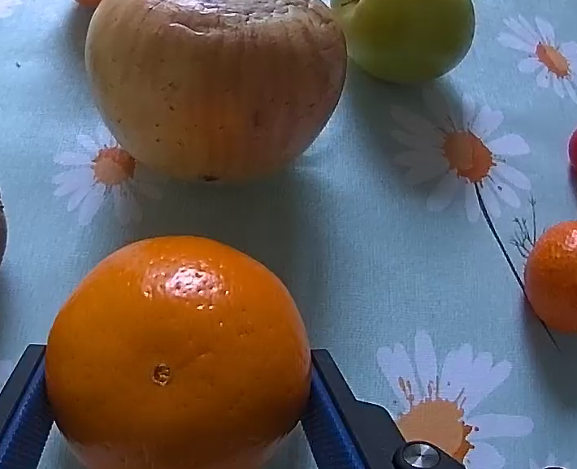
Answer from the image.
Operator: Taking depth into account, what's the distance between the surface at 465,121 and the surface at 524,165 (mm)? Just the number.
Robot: 30
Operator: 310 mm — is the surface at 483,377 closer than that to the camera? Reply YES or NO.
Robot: YES
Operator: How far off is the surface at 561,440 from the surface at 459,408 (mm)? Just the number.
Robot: 44
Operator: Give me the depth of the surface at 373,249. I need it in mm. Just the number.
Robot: 158
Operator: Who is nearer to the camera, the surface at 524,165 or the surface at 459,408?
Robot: surface at 459,408
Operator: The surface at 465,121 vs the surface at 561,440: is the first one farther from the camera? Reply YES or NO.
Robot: YES
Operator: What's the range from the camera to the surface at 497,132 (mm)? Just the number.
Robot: 190
